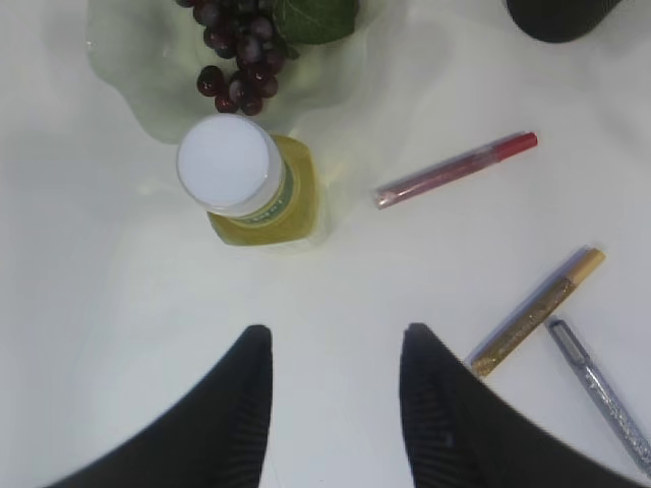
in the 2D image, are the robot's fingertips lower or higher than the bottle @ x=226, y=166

Lower

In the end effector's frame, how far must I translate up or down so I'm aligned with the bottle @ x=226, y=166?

1.0 inches up

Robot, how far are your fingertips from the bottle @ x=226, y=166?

Roughly 4.0 inches

